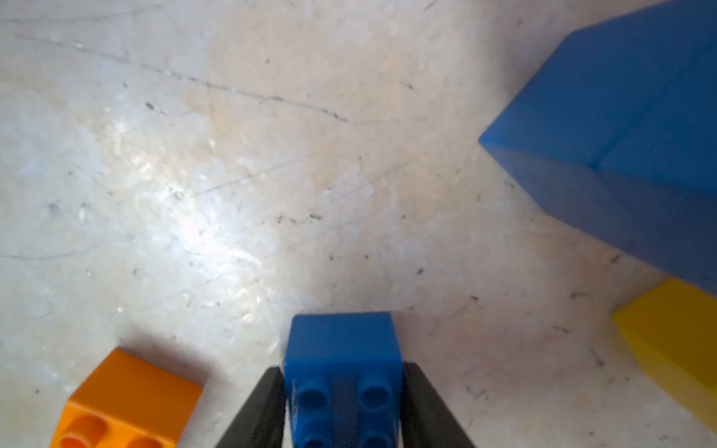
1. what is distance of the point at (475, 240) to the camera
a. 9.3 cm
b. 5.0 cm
a
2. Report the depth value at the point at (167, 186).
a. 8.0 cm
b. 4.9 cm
a
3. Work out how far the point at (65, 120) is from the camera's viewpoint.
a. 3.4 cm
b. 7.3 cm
b
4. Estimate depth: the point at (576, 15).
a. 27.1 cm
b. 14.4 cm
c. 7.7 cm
c
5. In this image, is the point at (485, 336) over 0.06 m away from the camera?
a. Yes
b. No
a
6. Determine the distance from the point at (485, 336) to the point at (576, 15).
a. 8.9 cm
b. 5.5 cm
a
